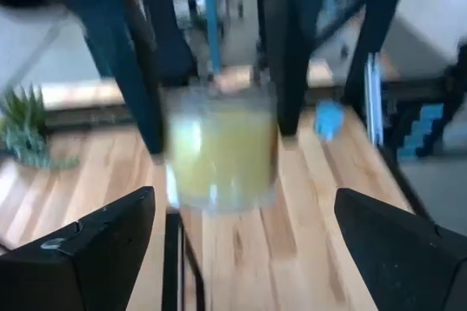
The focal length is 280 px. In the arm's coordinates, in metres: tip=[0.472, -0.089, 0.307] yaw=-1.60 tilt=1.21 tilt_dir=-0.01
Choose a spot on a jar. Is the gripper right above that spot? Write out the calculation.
Jar: at (221, 155)
Going straight down, the gripper lands at: (248, 206)
Offset right in the picture ≈ -0.009 m
Offset up in the picture ≈ 0.006 m
Picture right, in the arm's axes = (cos(yaw), sin(yaw)) = (cos(-1.60), sin(-1.60)) = (-0.029, -1.000)
Picture up, in the arm's axes = (-sin(yaw), cos(yaw)) = (1.000, -0.029)
Move = offset right × picture right + offset up × picture up = -0.009 × (-0.029, -1.000) + 0.006 × (1.000, -0.029) = (0.006, 0.009) m
Target = tip + move = (0.472, -0.089) + (0.006, 0.009) = (0.478, -0.080) m
Distance to move = √(0.006² + 0.009²) = 0.011 m
Lined up (within 0.02 m)? 0.011 < 0.02, so yes
